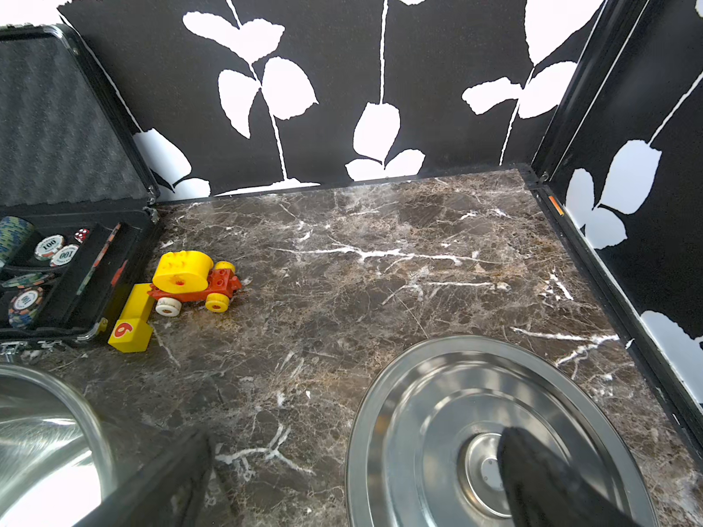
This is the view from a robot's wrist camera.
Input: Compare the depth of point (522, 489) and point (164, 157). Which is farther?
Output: Point (164, 157).
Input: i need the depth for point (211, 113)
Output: 44.9 cm.
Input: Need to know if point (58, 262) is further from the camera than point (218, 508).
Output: Yes.
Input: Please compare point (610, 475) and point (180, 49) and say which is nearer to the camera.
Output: Point (610, 475).
